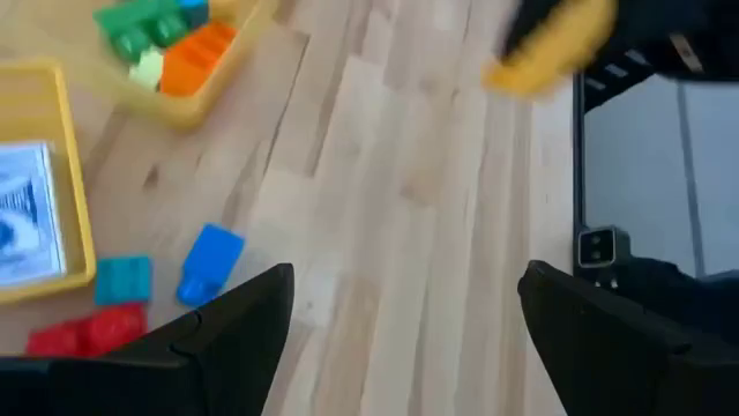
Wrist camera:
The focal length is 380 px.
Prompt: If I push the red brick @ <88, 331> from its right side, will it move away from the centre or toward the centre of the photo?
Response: Away from the centre.

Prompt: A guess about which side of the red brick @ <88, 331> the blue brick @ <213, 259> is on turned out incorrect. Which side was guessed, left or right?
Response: Left.

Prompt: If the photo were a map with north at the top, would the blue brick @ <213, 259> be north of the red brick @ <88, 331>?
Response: Yes.

